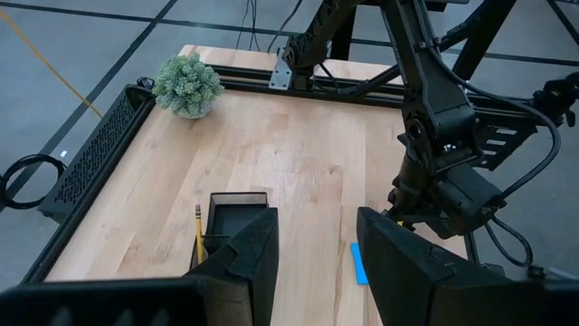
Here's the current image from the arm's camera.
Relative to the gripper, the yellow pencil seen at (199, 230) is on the left.
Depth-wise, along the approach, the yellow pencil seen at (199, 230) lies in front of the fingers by 11.1 inches.
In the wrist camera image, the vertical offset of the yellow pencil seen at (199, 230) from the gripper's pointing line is 7.3 inches down.
